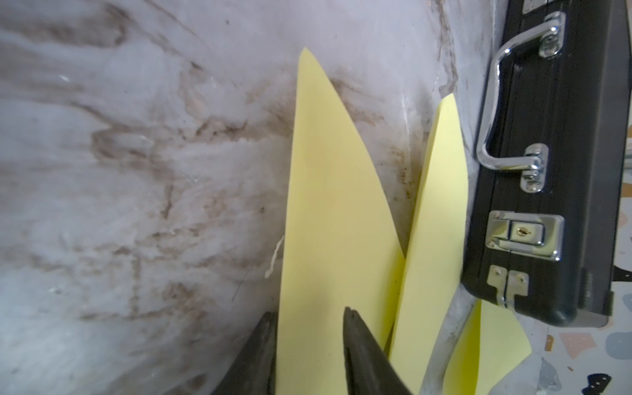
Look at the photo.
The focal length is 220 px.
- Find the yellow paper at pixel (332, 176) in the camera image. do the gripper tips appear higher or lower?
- lower
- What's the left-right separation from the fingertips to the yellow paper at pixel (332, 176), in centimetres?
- right 0.9 cm
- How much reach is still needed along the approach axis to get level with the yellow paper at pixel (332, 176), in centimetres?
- roughly 4.0 cm
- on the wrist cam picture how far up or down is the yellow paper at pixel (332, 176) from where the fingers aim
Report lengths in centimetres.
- up 4.7 cm
